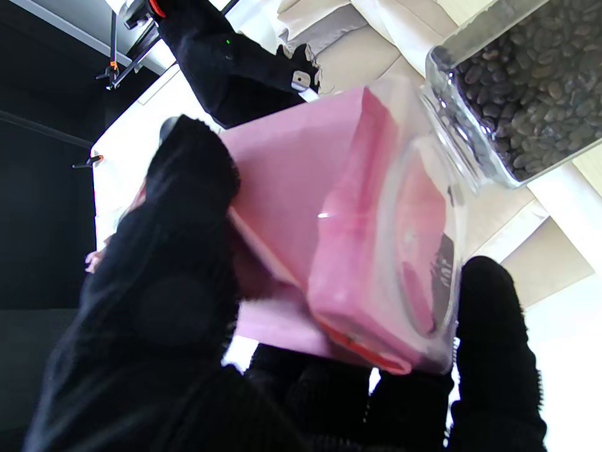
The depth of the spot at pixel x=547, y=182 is 48.0 cm.
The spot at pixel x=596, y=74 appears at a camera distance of 17.4 cm.
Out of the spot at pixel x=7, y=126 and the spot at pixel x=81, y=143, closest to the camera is the spot at pixel x=7, y=126.
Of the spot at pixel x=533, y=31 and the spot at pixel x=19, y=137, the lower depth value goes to the spot at pixel x=533, y=31.
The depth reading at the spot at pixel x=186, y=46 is 26.5 cm.
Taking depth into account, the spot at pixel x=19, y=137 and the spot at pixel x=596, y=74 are 318.1 cm apart.
